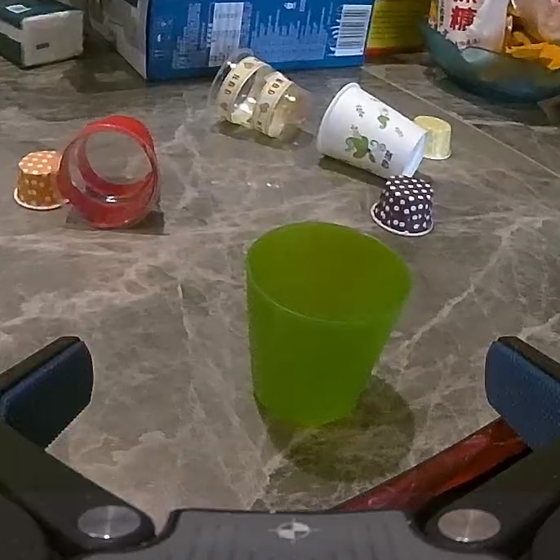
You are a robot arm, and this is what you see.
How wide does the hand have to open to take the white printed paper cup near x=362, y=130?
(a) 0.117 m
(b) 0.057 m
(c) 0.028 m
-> b
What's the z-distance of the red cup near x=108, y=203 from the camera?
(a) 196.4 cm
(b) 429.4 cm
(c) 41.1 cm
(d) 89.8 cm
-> c
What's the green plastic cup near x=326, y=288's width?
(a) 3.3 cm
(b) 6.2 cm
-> b
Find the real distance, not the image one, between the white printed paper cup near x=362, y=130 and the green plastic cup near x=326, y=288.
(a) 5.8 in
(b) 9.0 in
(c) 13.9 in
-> b
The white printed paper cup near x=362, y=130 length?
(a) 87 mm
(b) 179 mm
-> a
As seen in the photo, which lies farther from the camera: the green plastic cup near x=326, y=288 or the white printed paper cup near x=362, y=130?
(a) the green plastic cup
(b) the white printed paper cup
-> b
